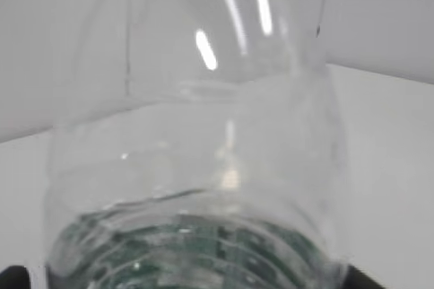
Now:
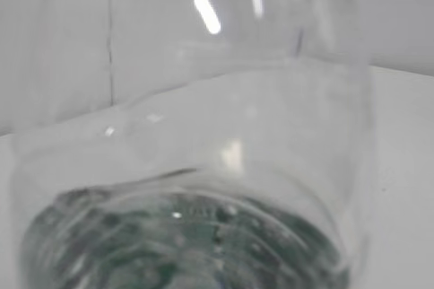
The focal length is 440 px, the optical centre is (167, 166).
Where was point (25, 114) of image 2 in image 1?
[43, 118]
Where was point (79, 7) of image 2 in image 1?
[96, 16]
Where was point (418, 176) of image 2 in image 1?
[420, 188]
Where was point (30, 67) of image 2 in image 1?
[49, 73]
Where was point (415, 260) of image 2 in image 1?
[411, 271]
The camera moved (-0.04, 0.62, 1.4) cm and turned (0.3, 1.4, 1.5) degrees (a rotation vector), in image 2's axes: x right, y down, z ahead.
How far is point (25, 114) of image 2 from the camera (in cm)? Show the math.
Same point in image 1: (43, 118)
Lens distortion: small
With the camera's turn undone = (43, 118) rotated by (-0.3, -1.4, -1.5) degrees = (30, 123)
Parallax in y = 123 − 114 = 9 px, too small to triangulate
Depth by eye ≈ 37.7 cm
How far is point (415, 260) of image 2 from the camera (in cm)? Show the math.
Same point in image 1: (411, 271)
Lens distortion: small
With the camera's turn undone = (411, 271) rotated by (-0.3, -1.4, -1.5) degrees = (400, 266)
Parallax in x = 400 − 415 = -15 px
Pixels from centre = 400 − 167 = 233 px
Depth = (focal length × move right − pixels from centre × move ahead) / parallax = (440 × (-0.04) − 233 × 1.4) / (-15) = (-17.6 − 326.2) / (-15) = -343.8 / (-15) = 22.9 cm
